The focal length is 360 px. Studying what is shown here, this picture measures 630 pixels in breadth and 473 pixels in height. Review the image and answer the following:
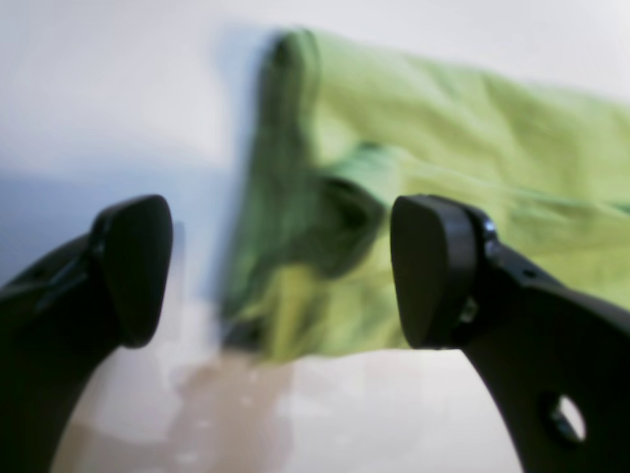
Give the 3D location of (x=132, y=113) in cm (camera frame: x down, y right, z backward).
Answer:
(-4.8, -7.2, -13.5)

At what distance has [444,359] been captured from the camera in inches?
7.85

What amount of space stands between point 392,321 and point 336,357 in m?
0.032

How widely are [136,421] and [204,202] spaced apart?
0.095 meters

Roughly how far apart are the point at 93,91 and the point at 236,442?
0.158m

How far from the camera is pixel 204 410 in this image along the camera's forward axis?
0.151 m

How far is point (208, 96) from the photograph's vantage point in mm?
147

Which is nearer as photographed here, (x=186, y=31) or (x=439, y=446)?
(x=186, y=31)

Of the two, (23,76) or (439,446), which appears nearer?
(23,76)

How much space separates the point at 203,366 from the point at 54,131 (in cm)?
10.9

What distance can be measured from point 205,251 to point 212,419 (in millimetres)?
74

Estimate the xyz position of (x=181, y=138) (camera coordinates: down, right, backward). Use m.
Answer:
(-0.040, -0.055, -0.143)

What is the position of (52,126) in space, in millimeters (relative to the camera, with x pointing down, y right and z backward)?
(-40, -96, -123)

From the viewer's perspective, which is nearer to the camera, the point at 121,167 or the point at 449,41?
the point at 121,167

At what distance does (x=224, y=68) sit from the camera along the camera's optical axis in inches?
5.87

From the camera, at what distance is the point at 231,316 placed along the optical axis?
0.501 feet

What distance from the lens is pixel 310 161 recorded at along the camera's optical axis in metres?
0.154

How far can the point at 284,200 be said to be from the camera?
0.506 ft

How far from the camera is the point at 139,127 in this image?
136 mm

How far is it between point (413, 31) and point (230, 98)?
102 mm

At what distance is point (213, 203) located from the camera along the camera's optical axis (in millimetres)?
149
